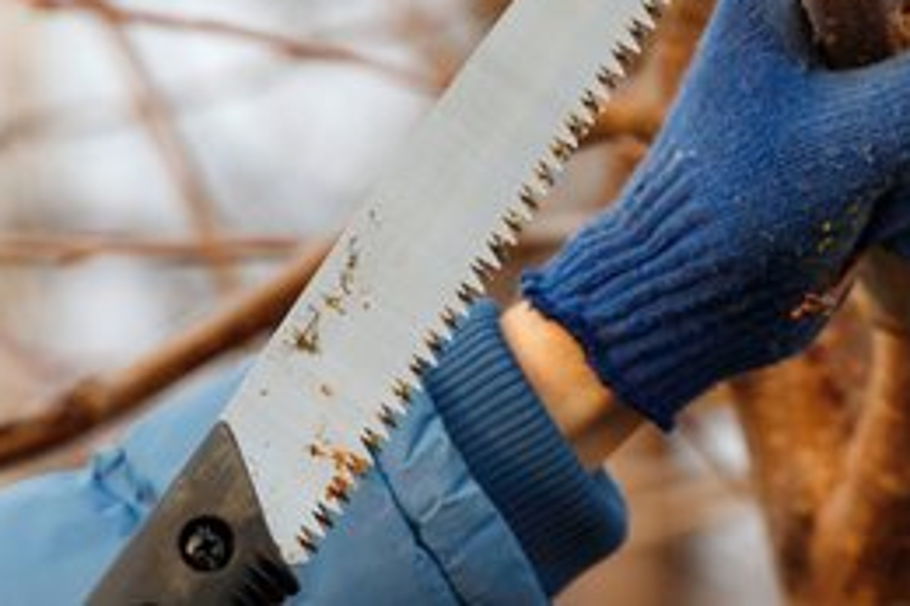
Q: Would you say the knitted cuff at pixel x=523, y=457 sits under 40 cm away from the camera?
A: no
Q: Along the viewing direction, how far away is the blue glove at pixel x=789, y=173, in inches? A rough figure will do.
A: approximately 37 in
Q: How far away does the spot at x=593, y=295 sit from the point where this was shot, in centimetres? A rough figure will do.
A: approximately 99 cm
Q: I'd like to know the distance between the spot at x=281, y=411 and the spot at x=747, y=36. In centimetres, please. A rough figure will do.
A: approximately 15 cm
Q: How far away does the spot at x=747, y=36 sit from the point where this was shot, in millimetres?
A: approximately 954 mm
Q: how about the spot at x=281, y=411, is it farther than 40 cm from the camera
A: yes
